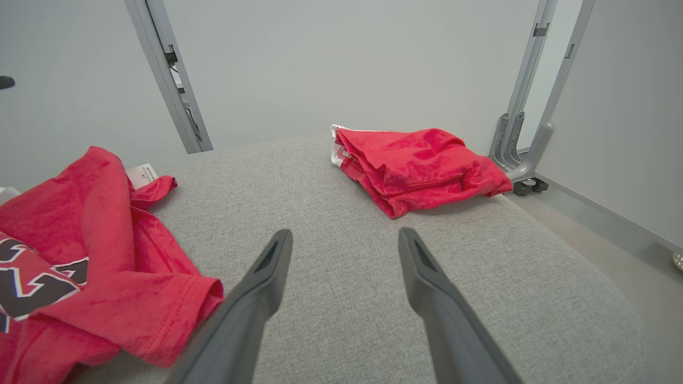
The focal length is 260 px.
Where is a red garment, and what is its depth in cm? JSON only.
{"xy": [418, 172], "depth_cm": 27.3}
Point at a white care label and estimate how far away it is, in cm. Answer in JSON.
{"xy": [141, 174], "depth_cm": 31.4}
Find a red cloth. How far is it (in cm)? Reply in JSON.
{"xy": [126, 296], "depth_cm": 15.8}
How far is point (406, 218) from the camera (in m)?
0.271
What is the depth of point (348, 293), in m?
0.204
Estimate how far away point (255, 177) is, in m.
0.344
